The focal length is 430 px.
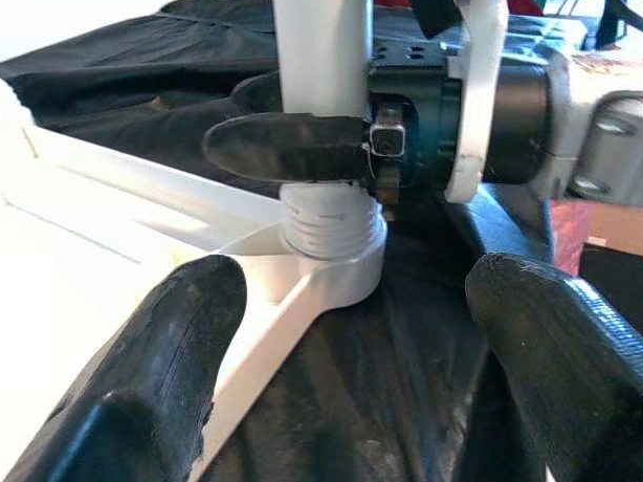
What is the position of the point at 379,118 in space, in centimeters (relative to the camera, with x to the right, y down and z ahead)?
(2.0, -4.2, 14.7)

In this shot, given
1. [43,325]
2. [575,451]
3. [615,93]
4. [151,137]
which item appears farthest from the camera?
[151,137]

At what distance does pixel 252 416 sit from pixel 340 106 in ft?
0.459

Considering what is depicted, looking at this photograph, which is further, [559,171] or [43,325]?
[43,325]

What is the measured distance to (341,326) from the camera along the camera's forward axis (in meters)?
0.226

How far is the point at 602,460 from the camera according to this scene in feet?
0.201

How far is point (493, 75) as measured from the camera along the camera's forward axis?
13.6 centimetres

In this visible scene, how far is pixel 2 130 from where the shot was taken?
32.9 centimetres

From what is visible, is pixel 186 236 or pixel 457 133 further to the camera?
pixel 186 236

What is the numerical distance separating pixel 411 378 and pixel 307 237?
83 mm

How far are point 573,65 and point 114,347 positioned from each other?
158mm

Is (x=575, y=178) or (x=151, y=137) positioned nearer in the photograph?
(x=575, y=178)

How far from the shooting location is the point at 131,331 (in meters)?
0.066

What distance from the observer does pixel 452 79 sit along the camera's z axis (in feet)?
0.474

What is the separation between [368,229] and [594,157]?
0.324 ft

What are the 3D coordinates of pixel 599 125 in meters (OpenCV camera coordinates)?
(0.091, -0.038, 0.138)

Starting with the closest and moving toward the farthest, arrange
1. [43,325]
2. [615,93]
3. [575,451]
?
[575,451] → [615,93] → [43,325]

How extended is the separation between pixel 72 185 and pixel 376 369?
0.905 feet

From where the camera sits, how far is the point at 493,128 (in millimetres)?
148

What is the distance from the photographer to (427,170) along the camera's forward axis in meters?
0.154

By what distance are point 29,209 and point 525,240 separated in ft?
1.061

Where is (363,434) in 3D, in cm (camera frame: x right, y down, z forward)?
(1.8, 8.4, 18.4)

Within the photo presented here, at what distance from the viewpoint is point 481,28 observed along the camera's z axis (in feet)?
0.428
